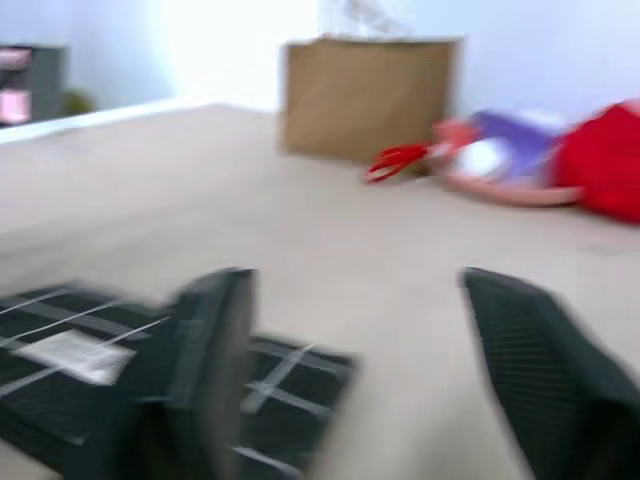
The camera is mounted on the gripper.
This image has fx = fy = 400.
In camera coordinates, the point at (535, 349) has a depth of 7.1 cm.
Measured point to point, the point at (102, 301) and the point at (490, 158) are 44.8 cm apart.
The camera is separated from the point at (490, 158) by 48.2 cm.
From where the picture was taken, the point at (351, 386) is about 19.0 cm away.
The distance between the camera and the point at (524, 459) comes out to 7.3 cm.
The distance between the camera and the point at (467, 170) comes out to 48.0 cm.
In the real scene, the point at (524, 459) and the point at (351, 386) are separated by 12.3 cm, point to point.
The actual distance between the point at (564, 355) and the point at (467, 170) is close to 45.2 cm.
